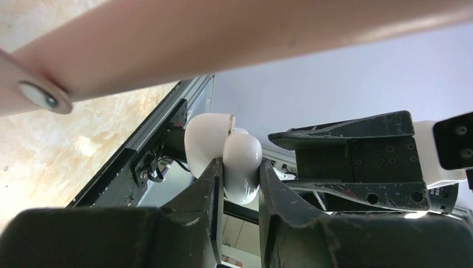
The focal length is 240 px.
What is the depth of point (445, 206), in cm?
24.1
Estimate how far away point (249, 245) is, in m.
4.556
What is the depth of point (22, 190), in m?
0.201
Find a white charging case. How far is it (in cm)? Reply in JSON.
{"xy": [242, 159], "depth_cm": 12.8}
